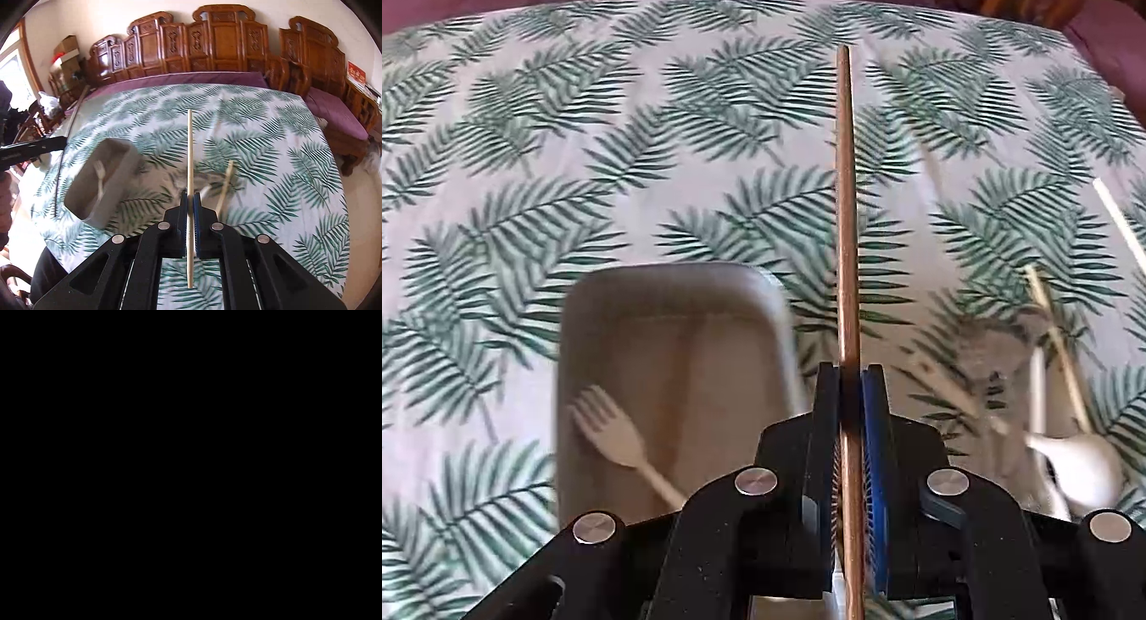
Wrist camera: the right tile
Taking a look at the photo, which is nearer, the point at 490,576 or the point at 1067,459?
the point at 490,576

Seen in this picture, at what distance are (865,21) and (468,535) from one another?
0.636m

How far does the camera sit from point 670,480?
0.900 feet

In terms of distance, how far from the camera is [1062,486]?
10.70 inches

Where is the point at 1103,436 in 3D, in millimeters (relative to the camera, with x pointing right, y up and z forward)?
(228, -95, 297)

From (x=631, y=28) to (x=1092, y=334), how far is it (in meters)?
0.546

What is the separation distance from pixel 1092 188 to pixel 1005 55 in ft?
0.784

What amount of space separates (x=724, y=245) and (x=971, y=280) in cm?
18.0

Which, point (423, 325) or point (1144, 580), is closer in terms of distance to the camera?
point (1144, 580)

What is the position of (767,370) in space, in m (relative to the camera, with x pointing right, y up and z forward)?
(0.002, -0.036, 0.313)

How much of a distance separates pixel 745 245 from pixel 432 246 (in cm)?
24.7

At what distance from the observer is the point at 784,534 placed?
0.254 feet

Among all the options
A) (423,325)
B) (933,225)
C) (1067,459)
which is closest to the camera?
(1067,459)

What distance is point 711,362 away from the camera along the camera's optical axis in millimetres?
313

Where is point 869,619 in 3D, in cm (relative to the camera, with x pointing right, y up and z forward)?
(4.9, -16.7, 24.0)

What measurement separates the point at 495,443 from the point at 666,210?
203 mm

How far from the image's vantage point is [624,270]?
0.283 meters

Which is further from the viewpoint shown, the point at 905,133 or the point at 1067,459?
the point at 905,133

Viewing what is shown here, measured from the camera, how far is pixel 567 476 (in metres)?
0.233

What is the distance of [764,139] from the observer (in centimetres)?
42.2

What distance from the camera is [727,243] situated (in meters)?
0.361

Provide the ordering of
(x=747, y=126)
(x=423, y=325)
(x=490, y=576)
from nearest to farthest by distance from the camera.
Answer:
(x=490, y=576) → (x=423, y=325) → (x=747, y=126)

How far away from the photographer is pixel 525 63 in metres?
0.462
